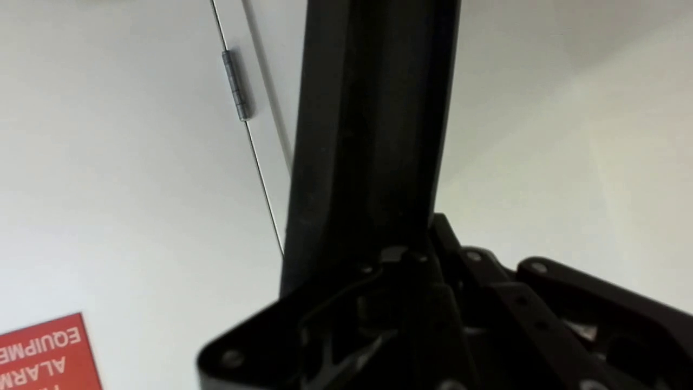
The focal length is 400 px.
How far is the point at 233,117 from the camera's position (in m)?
0.69

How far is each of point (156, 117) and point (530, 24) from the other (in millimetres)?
673

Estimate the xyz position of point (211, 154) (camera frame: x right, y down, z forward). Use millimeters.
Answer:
(-240, -74, 691)

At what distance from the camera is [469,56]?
0.70 meters

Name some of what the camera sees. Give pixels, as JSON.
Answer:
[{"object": "lid", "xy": [368, 135]}]

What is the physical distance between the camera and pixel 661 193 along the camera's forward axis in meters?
0.71

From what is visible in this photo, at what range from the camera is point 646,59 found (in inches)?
27.19

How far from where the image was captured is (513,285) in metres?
0.10

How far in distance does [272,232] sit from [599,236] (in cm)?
58.6

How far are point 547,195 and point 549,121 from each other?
13.3 centimetres

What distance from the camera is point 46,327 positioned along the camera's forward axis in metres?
0.67

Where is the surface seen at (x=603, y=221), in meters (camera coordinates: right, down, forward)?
(0.458, 0.045, 0.717)

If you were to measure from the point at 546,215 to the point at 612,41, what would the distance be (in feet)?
1.05

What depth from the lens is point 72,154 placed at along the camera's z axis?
678 millimetres

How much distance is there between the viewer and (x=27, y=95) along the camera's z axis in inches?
26.57
